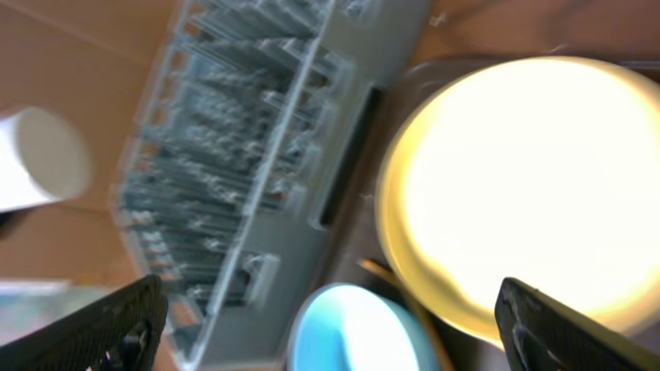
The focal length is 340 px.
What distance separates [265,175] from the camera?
28.7 cm

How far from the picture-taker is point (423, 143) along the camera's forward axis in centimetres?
28.5

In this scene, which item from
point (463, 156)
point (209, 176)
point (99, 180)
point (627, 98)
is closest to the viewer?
point (627, 98)

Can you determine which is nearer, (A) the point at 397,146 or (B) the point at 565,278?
(B) the point at 565,278

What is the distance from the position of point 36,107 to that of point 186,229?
46.9 cm

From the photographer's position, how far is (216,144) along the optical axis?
1.877ft

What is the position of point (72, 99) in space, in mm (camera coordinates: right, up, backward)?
(-556, 185, -724)

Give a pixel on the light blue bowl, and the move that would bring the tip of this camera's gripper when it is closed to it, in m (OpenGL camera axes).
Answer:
(355, 330), offset (0.025, -0.096, -0.203)

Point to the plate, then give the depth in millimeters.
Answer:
[526,176], 226 millimeters

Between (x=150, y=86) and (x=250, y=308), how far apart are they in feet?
2.29

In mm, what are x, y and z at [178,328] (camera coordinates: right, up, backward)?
(-159, -155, -357)

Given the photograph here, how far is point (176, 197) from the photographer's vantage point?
0.60 m

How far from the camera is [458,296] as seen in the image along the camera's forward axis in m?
0.24

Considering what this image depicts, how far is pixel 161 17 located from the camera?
0.77 m

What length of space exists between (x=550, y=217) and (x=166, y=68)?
657 mm

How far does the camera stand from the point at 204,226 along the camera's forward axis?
20.64 inches

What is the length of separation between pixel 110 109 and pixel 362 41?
2.332ft

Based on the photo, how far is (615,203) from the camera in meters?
0.19
